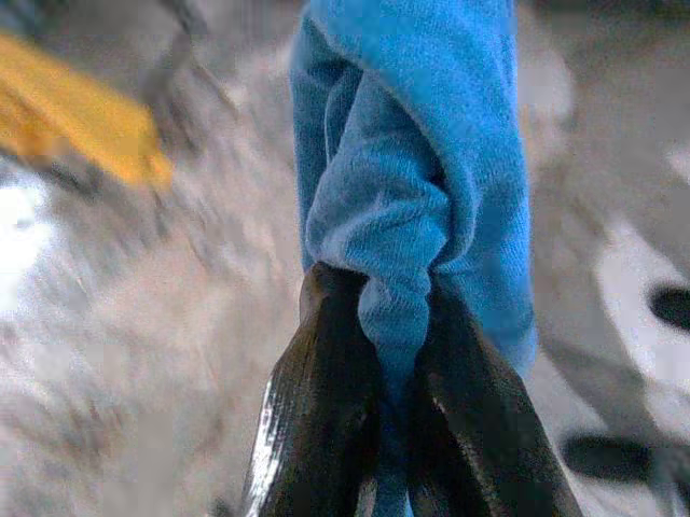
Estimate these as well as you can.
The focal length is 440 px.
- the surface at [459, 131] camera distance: 7.0 centimeters
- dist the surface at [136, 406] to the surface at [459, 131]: 102.5 centimeters
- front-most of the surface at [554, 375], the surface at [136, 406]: the surface at [554, 375]
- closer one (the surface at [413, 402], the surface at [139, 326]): the surface at [413, 402]
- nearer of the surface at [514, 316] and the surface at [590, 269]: the surface at [514, 316]
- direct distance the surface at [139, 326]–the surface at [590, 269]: 92.8 centimeters
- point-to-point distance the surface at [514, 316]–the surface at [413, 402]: 5.5 centimeters
